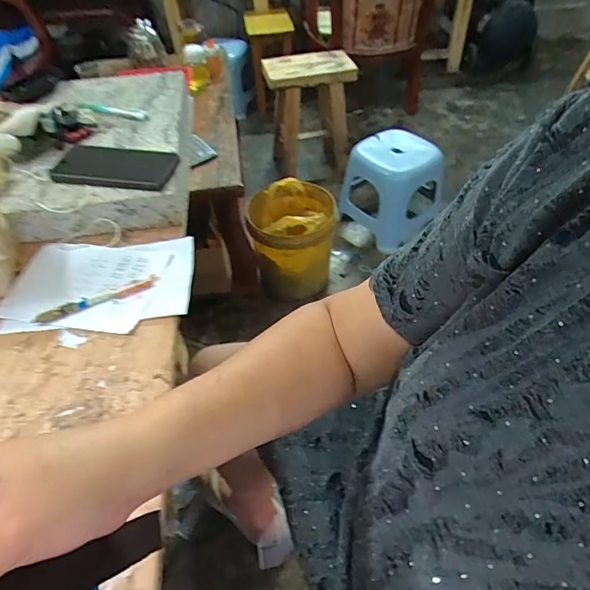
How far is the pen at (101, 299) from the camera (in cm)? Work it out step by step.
Edges: (33, 321), (157, 279)
Physical span across the line of sight ≈ 15.3 cm
Apparent span = √((157 − 33)² + (321 − 279)²) = 131 px
Focal length ≈ 430 px
Distance from the camera = focal length × physical span ÷ apparent span = 430 × 15.3 ÷ 131 = 50.2 cm
